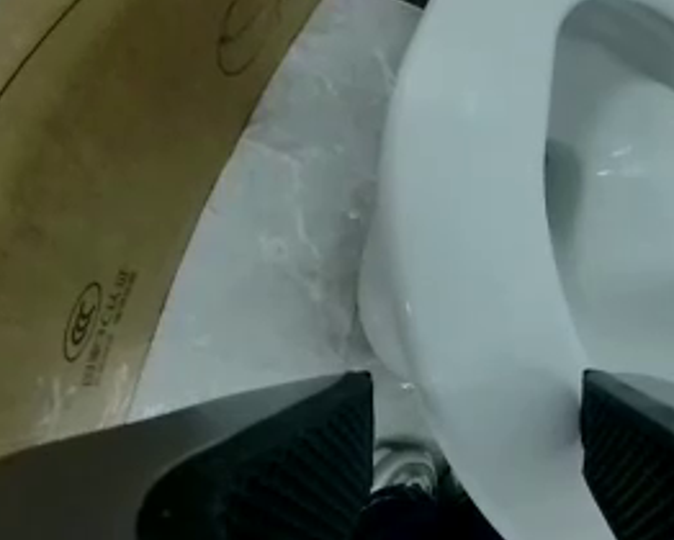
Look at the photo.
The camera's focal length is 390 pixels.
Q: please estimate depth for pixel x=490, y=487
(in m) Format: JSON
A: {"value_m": 0.110}
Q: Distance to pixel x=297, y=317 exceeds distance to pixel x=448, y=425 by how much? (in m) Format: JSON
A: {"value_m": 0.393}
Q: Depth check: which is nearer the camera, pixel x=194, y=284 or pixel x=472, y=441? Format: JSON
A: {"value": "pixel x=472, y=441"}
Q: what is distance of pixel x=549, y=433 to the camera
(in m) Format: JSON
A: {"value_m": 0.120}
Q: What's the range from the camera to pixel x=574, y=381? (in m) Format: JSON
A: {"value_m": 0.118}
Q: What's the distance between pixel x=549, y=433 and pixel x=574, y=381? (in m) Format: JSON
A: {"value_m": 0.020}
